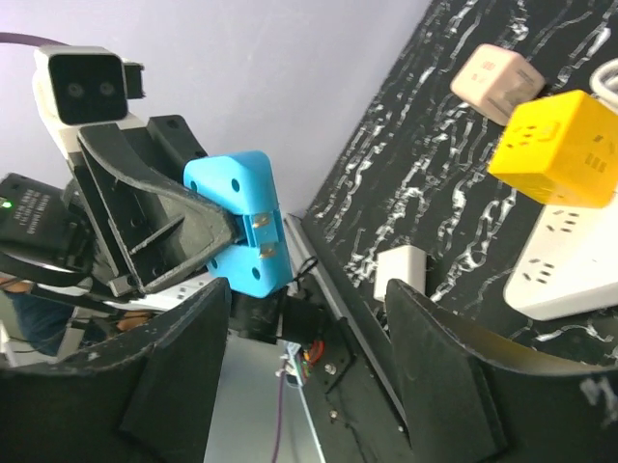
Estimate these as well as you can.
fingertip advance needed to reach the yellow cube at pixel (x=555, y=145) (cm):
11.8
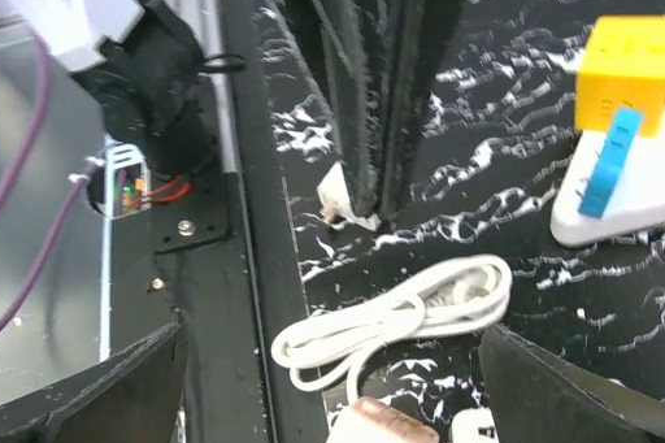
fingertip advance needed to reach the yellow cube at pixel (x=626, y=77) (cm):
24.1
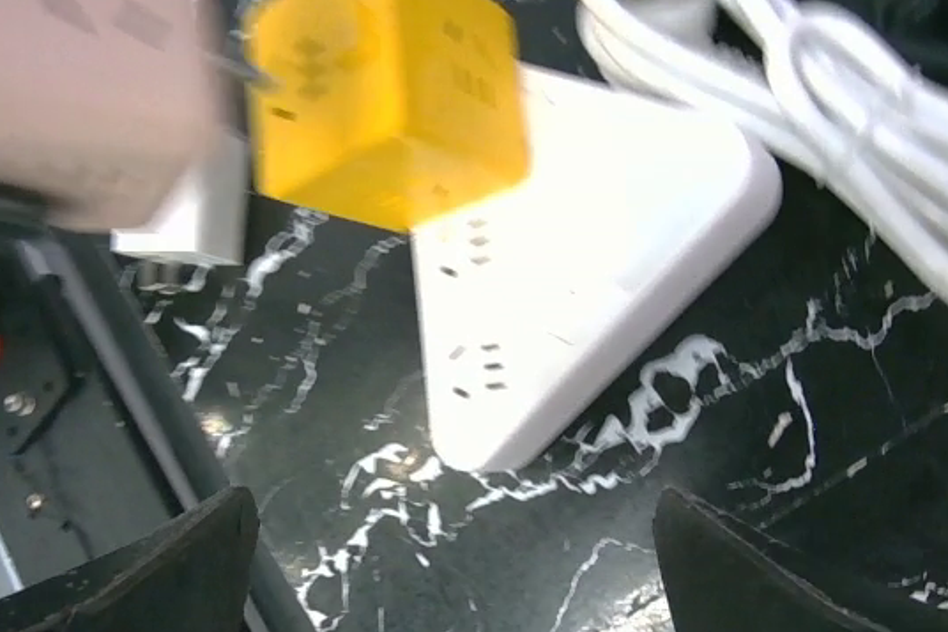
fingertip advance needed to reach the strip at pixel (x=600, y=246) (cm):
8.6
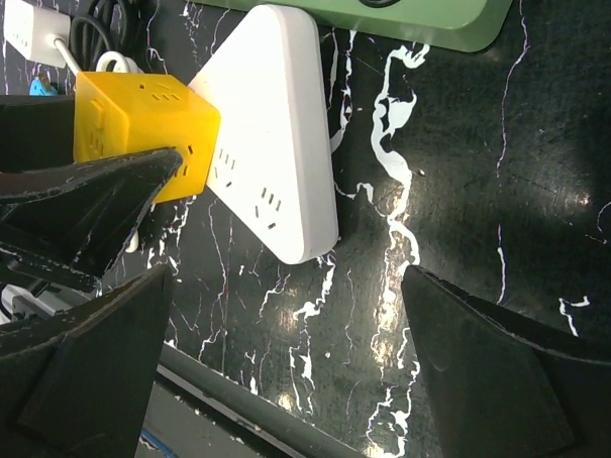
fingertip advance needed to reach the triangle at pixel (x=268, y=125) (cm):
8.9
